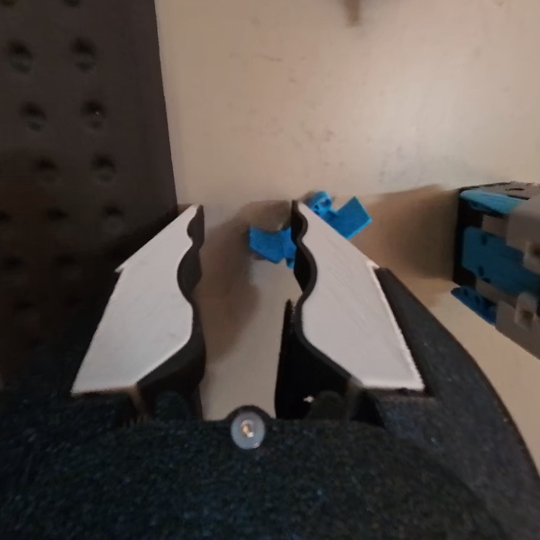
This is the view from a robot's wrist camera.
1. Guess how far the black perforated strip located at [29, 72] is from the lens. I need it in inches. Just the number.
4
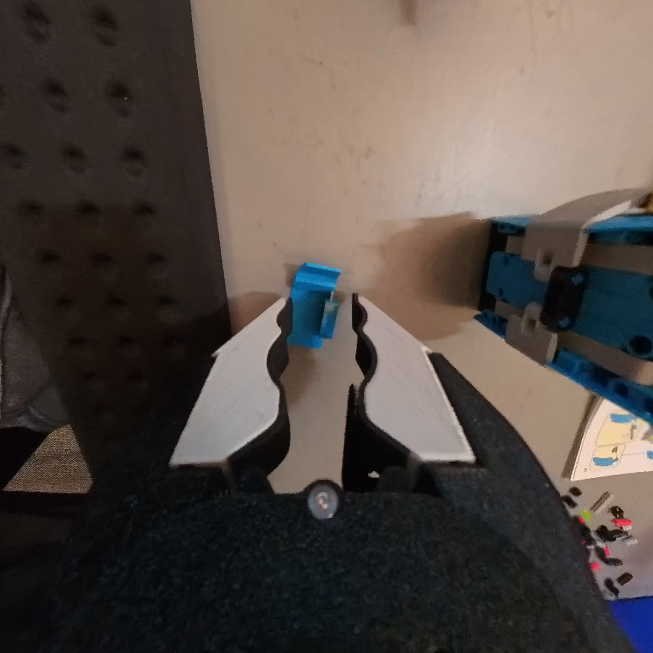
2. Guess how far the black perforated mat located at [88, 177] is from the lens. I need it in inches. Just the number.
5
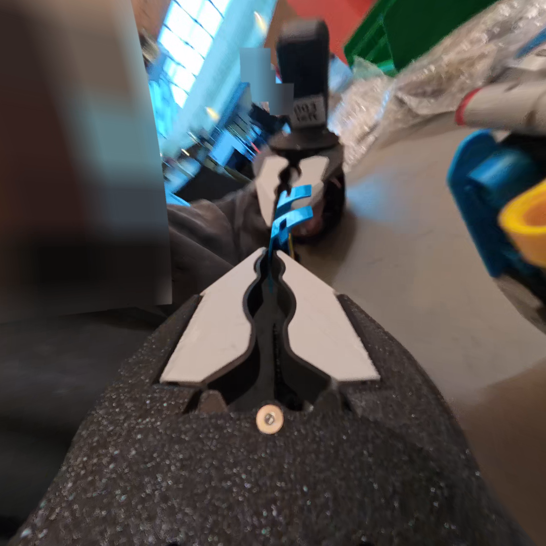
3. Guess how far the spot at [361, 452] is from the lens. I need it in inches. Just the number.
2
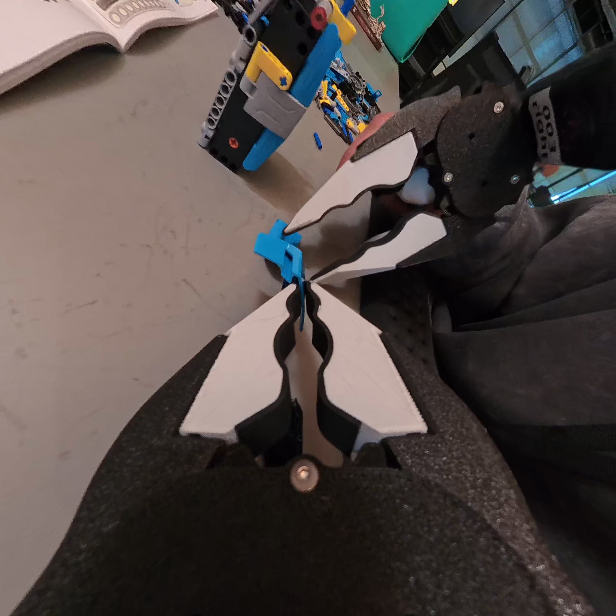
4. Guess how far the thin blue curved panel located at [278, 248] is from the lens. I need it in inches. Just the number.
5
